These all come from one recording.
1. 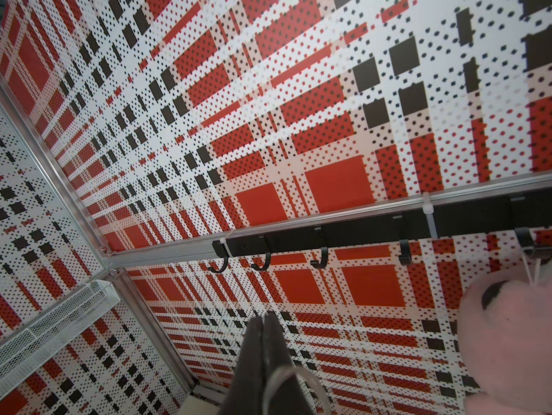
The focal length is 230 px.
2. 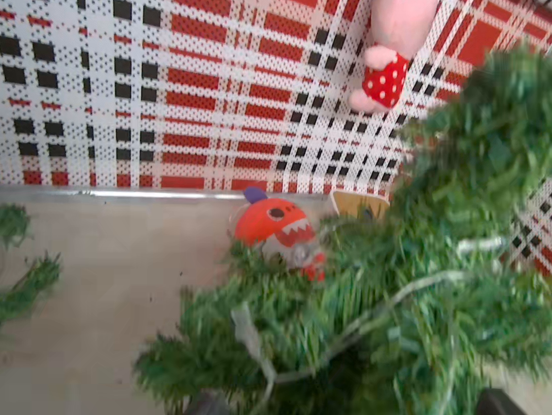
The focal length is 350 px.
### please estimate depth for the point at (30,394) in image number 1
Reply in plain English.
About 461 mm from the camera.

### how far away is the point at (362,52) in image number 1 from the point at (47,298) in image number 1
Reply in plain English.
That's roughly 751 mm.

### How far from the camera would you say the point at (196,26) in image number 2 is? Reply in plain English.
Depth: 495 mm.

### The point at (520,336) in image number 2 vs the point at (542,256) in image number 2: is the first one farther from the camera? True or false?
false

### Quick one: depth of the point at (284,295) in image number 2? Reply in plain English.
Maybe 190 mm.

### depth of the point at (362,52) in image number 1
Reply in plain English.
Somewhere near 215 mm.

